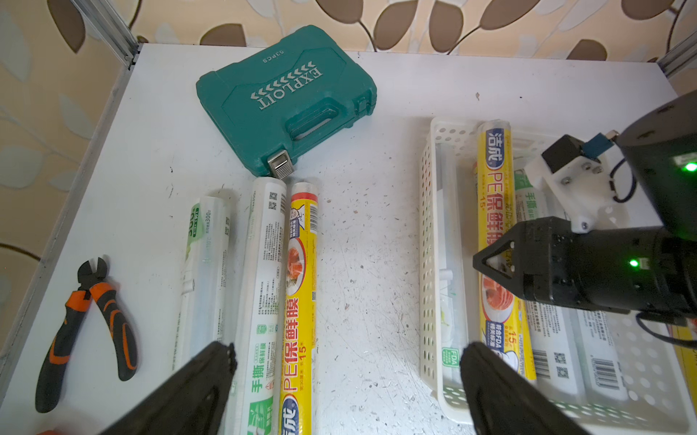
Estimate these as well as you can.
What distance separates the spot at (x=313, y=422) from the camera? Looks like 28.5 cm.
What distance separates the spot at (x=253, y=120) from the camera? Looks like 36.3 cm.
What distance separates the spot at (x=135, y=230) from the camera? Looks like 35.3 cm.
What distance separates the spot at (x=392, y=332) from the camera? Looks like 32.3 cm.
